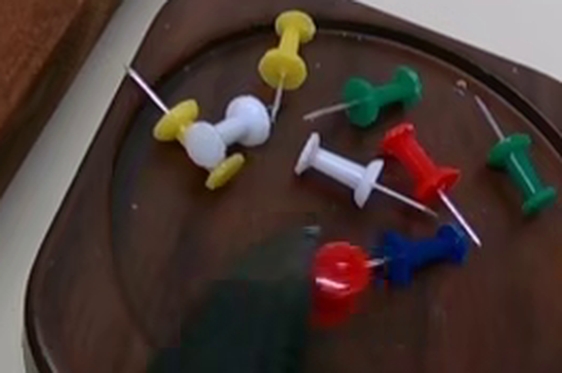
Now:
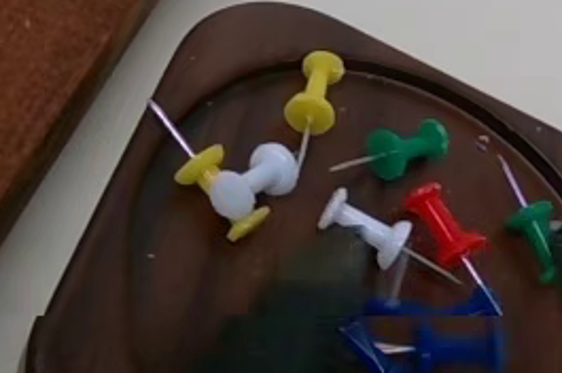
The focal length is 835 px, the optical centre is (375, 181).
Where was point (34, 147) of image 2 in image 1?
[19, 97]
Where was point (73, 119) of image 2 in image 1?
[58, 77]
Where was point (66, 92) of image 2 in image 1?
[46, 49]
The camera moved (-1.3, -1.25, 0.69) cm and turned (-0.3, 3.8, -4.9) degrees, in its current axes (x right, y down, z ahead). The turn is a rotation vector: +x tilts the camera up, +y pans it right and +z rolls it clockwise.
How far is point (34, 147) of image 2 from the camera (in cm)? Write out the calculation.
Match in image 1: (19, 97)
Lens distortion: small
With the camera's turn undone = (19, 97) rotated by (0.3, -3.8, 4.9) degrees = (-40, 56)
Parallax in y = 56 - 147 = -91 px
Pixels from centre = 56 - 181 = -125 px
Depth = (focal length * move down - pixels from centre * move ahead) / parallax = (835 * (-1.25) - (-125) * 0.69) / (-91) = (-1043.75 - (-86.25)) / (-91) = -957.5 / (-91) = 10.5 cm
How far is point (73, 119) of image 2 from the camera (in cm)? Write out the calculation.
Match in image 1: (58, 77)
Lens distortion: small
With the camera's turn undone = (58, 77) rotated by (0.3, -3.8, 4.9) degrees = (3, 40)
Parallax in y = 40 - 119 = -79 px
Pixels from centre = 40 - 181 = -141 px
Depth = (focal length * move down - pixels from centre * move ahead) / parallax = (835 * (-1.25) - (-141) * 0.69) / (-79) = (-1043.75 - (-97.29)) / (-79) = -946.46 / (-79) = 12.0 cm
